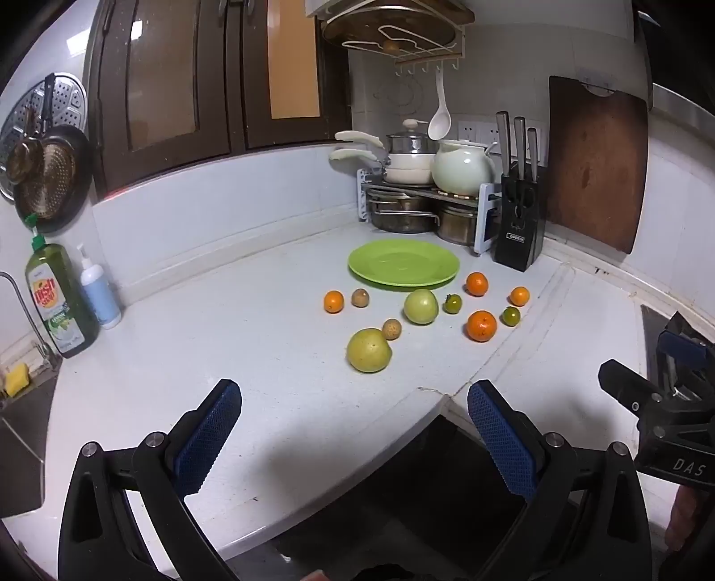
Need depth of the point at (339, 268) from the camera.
Roughly 0.557 metres

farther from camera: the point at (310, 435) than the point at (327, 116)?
No

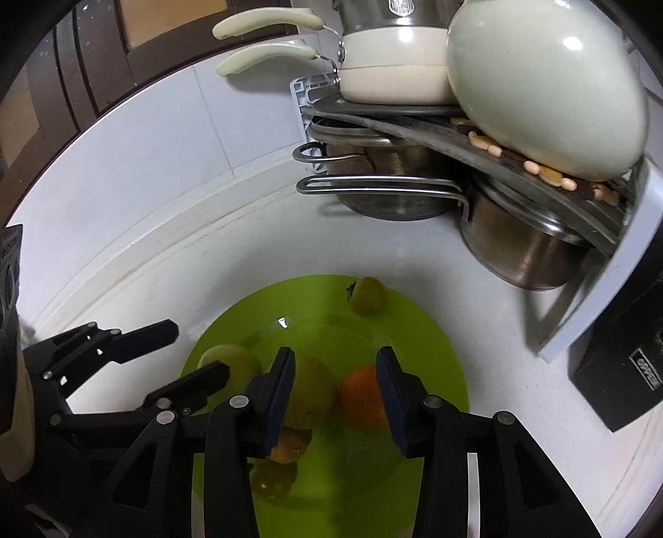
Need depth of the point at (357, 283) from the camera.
Roughly 0.205 metres

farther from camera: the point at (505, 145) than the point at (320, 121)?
No

